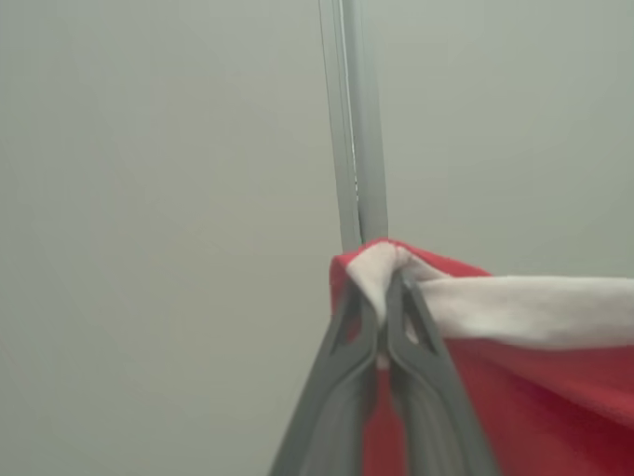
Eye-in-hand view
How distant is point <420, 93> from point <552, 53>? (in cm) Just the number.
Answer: 27.3
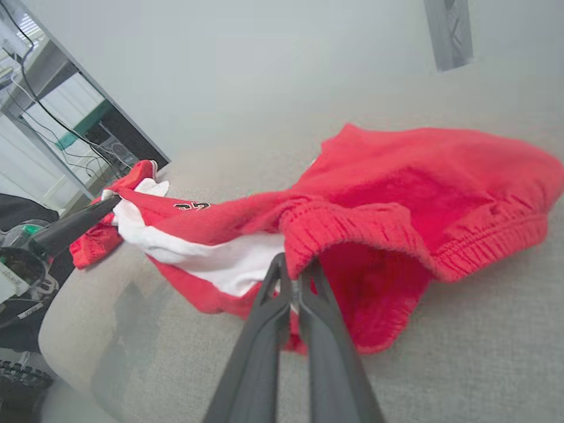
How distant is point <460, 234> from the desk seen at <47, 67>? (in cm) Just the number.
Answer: 135.9
